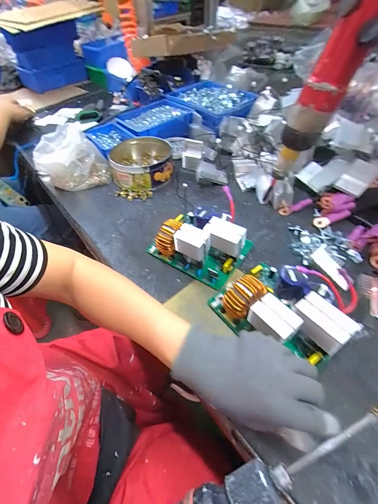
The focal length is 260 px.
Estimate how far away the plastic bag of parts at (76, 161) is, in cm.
63.1
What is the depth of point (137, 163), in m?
0.60
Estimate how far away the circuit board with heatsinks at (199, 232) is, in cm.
42.9
